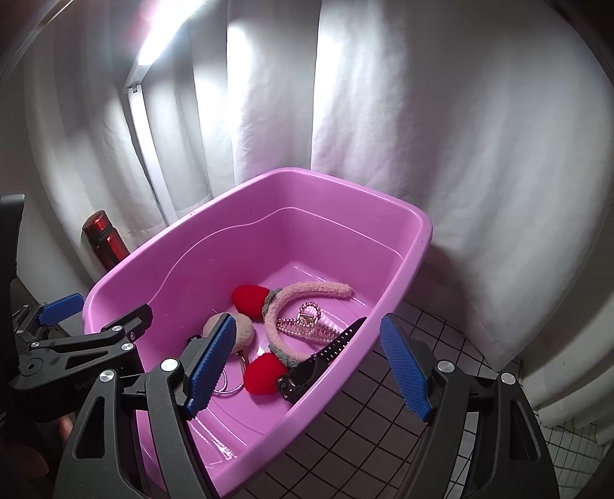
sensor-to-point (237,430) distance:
244 mm
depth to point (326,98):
238 mm
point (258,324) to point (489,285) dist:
352 mm
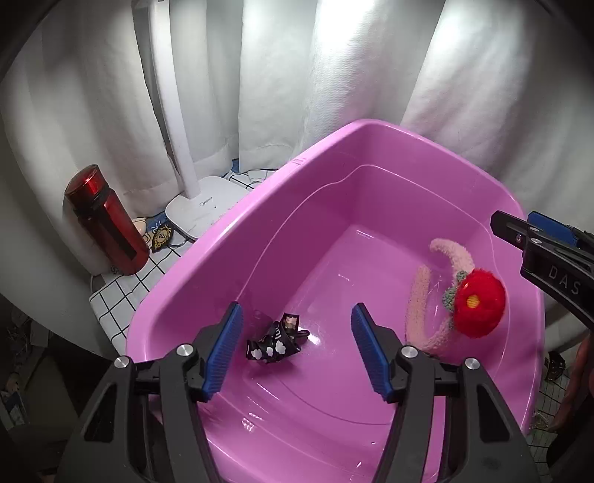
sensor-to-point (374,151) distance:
275 mm
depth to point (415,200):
291 mm
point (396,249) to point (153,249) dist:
412 mm
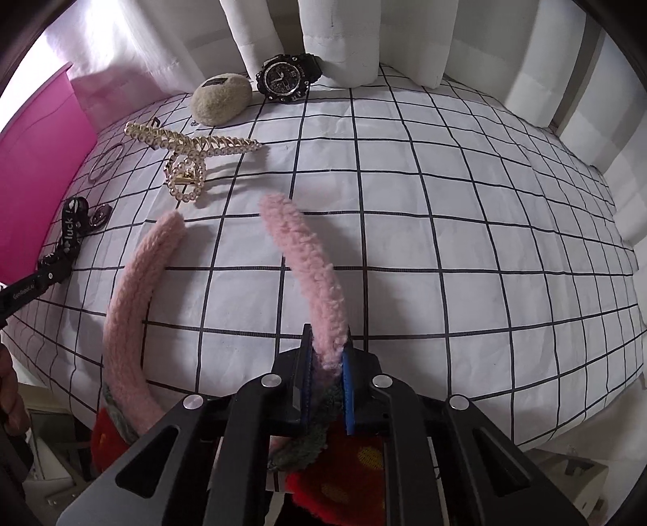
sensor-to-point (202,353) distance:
125 mm
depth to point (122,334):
112 mm
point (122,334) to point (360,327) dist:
144 mm
